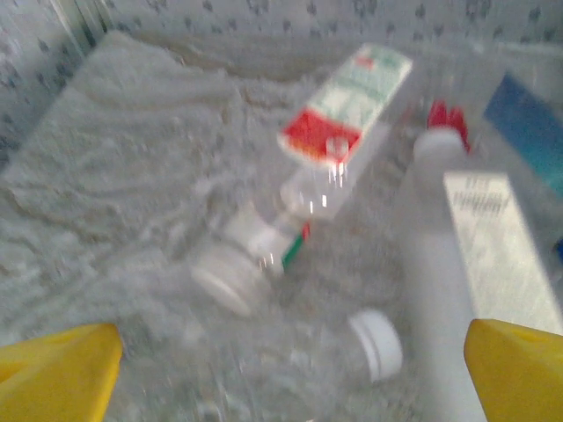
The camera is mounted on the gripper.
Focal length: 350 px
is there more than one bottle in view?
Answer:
yes, there are a few
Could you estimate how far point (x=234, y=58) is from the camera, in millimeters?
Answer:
348 millimetres
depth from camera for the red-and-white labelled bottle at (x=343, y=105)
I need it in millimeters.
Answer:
210 millimetres
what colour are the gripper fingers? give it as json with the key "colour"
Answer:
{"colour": "yellow"}
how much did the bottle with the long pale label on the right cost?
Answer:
i can't tell its price from the photo.
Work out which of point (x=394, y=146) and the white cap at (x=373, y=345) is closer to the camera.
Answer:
The white cap at (x=373, y=345)
